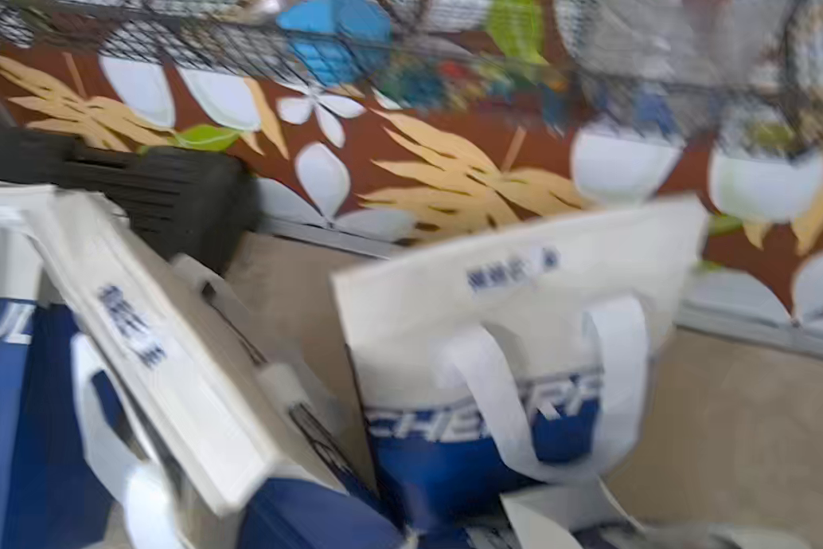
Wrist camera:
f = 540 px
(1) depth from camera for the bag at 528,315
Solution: approximately 29.2 centimeters
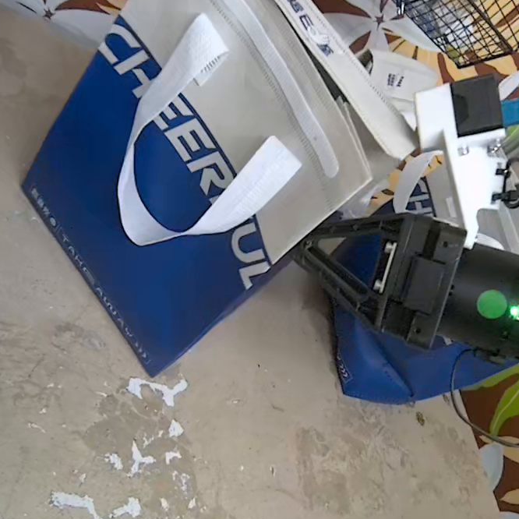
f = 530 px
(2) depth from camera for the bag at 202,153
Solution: approximately 35.1 centimeters
